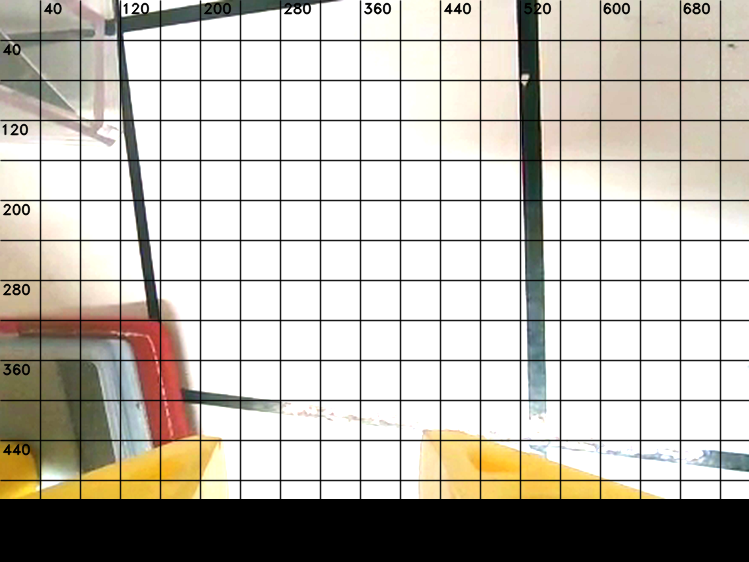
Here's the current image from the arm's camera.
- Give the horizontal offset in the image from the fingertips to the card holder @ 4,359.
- 3.6 in to the left
